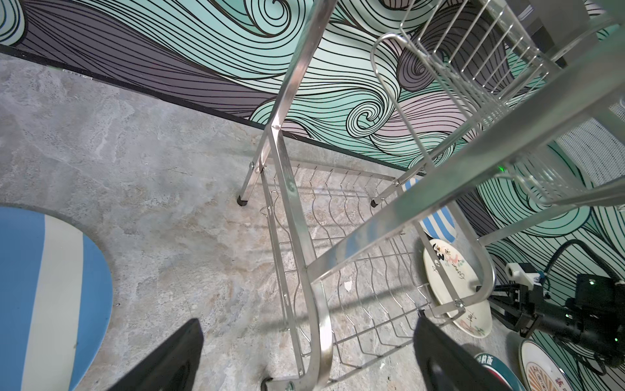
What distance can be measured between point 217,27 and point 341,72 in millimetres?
239

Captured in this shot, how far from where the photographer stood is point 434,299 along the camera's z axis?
44.9 cm

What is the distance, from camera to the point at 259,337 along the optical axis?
0.867 ft

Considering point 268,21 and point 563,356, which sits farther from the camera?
point 563,356

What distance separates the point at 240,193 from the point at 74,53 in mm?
323

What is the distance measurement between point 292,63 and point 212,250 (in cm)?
22.8

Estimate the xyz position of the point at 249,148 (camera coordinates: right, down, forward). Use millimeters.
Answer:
(-112, -93, 416)

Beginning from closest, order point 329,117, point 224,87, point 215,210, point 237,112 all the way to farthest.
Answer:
1. point 215,210
2. point 224,87
3. point 237,112
4. point 329,117

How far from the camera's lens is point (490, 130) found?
0.077 m

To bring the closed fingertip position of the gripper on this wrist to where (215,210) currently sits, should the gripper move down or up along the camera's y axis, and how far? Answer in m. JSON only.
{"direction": "up", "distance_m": 0.037}

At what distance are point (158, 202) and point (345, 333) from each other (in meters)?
0.310

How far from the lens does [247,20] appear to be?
0.352 metres

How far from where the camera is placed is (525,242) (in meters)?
0.648

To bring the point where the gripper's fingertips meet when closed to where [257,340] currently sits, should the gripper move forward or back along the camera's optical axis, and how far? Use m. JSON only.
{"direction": "forward", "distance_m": 0.168}

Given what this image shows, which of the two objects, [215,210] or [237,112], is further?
[237,112]

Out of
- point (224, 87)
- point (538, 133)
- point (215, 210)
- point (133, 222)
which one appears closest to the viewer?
point (538, 133)

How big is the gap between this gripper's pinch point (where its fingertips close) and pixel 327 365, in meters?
0.082

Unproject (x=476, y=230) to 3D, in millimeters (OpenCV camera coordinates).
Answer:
(581, 94, 755)

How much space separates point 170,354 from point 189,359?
0.013 m

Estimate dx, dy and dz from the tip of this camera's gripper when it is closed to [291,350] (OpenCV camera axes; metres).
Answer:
(-0.020, 0.124, 0.180)

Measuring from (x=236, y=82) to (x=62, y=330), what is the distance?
400 mm

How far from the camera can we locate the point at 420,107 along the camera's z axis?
571 mm

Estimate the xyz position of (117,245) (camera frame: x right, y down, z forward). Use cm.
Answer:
(-21.2, 4.6, 24.3)

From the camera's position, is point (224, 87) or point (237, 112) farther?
point (237, 112)

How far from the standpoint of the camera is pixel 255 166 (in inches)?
11.35

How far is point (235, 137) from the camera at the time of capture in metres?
0.412

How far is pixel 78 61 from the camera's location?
1.128 ft
